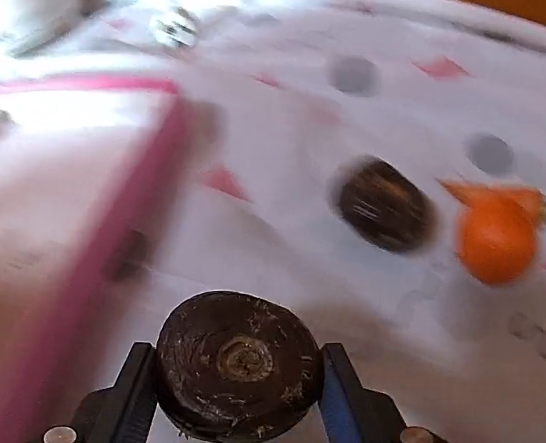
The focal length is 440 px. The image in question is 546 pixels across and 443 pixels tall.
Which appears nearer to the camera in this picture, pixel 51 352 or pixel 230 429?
pixel 230 429

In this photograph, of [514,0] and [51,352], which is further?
[514,0]

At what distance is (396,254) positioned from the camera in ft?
0.64

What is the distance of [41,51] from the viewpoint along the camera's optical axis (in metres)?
0.37

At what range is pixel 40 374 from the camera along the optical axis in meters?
0.14

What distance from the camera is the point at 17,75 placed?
32.4 cm

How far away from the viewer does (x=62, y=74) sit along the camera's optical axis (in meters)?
0.30

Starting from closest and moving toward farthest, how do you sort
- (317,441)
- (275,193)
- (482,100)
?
(317,441), (275,193), (482,100)

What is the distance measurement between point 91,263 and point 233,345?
8.7cm

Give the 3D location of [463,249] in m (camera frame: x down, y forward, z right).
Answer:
(0.011, 0.178, 0.083)

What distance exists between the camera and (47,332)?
13.8 cm

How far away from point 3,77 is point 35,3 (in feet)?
0.27

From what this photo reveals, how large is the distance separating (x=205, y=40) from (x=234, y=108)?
0.398 ft

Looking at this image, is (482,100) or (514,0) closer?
(482,100)

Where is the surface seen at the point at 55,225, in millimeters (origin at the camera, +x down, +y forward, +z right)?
(1, 201, -108)

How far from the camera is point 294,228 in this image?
20.3 cm

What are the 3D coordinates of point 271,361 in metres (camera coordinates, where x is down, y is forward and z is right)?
(0.035, 0.105, 0.000)

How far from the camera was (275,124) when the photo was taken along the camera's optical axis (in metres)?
0.25

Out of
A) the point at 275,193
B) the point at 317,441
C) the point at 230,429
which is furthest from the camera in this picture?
the point at 275,193

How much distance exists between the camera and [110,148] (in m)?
0.24

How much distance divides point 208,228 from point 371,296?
79 millimetres

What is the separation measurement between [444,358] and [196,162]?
155mm
